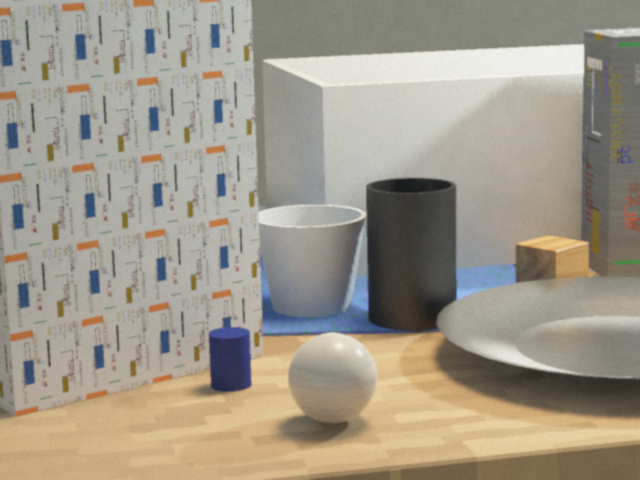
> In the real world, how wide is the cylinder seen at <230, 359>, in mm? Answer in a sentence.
The span of the cylinder seen at <230, 359> from edge to edge is 27 millimeters.
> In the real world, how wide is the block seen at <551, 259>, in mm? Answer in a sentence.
The span of the block seen at <551, 259> from edge to edge is 58 millimeters.
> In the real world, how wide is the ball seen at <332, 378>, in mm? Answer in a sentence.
The span of the ball seen at <332, 378> from edge to edge is 55 millimeters.
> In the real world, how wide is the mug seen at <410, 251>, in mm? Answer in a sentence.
The span of the mug seen at <410, 251> from edge to edge is 69 millimeters.
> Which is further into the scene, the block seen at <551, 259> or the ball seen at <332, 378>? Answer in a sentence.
Of the block seen at <551, 259> and the ball seen at <332, 378>, the one farther from the camera is the block.
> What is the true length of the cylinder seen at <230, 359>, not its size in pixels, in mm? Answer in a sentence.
At full length, the cylinder seen at <230, 359> measures close to 44 millimeters.
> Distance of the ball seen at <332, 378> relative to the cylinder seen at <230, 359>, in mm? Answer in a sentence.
From the cylinder seen at <230, 359> to the ball seen at <332, 378> it is 114 millimeters.
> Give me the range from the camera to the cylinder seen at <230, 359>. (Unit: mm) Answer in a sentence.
From the lens, the cylinder seen at <230, 359> is about 997 millimeters away.
